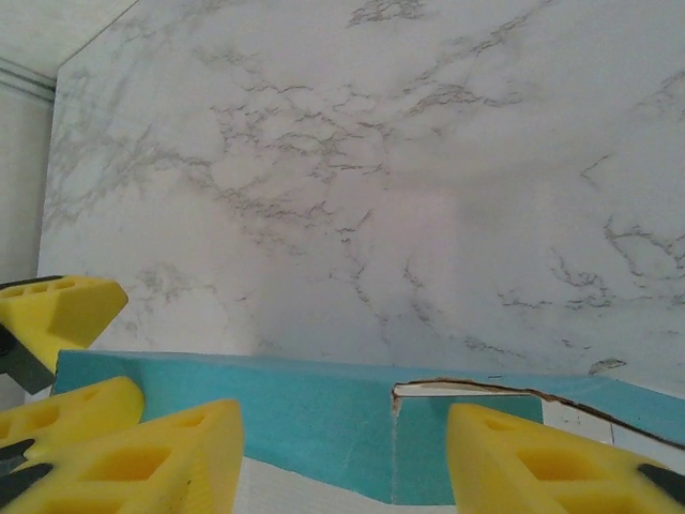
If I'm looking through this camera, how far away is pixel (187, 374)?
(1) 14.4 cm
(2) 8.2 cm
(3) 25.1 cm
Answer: 1
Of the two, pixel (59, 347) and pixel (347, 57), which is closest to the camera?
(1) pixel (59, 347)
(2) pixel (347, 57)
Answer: 1
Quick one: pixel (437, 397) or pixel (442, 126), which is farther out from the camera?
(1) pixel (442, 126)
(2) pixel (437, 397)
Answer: 1
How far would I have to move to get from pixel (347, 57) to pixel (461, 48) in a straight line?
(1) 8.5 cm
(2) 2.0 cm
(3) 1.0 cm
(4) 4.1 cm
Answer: 1
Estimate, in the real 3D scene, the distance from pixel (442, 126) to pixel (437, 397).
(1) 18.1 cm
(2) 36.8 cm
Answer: 1
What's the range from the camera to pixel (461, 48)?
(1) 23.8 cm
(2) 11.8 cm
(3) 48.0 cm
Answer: 1
